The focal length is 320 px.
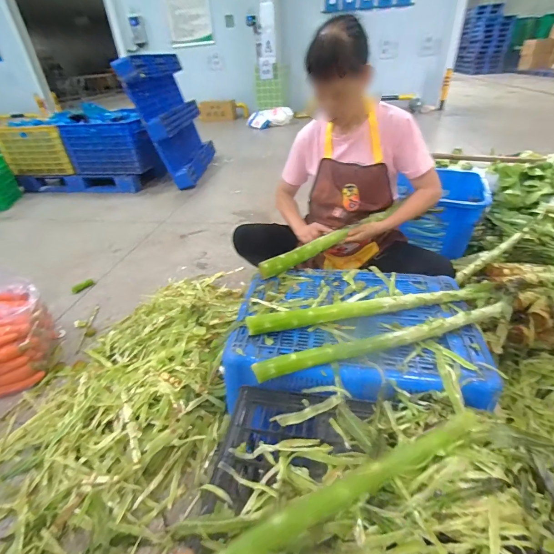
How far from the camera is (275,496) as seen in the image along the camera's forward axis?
500 millimetres

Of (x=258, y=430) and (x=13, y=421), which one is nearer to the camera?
(x=258, y=430)

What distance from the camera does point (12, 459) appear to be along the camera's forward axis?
88.1cm

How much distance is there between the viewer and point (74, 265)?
1606mm

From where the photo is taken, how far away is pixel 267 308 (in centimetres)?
83.7

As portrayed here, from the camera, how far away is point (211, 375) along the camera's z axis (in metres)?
0.98

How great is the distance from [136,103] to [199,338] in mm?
1914

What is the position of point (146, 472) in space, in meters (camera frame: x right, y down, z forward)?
(-0.342, 0.511, 0.828)

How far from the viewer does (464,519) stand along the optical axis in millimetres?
468

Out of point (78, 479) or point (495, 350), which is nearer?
point (78, 479)

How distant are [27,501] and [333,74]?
1329 millimetres

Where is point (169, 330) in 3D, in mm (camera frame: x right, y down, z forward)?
(-368, 185, 1084)

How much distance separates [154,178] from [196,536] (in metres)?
2.63

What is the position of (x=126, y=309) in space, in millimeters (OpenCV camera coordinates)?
(-687, 151, 1447)

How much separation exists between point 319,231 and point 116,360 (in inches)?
33.77

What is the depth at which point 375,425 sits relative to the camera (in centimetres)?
58.2

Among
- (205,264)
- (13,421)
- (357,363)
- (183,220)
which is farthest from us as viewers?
(183,220)

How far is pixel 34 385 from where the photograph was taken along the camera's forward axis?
3.544ft

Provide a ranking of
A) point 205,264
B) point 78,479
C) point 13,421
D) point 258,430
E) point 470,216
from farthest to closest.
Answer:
point 205,264 → point 470,216 → point 13,421 → point 78,479 → point 258,430

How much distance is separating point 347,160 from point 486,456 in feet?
2.84

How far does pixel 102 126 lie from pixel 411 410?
2.70m

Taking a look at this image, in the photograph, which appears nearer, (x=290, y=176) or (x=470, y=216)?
(x=290, y=176)

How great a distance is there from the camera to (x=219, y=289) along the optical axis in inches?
57.44
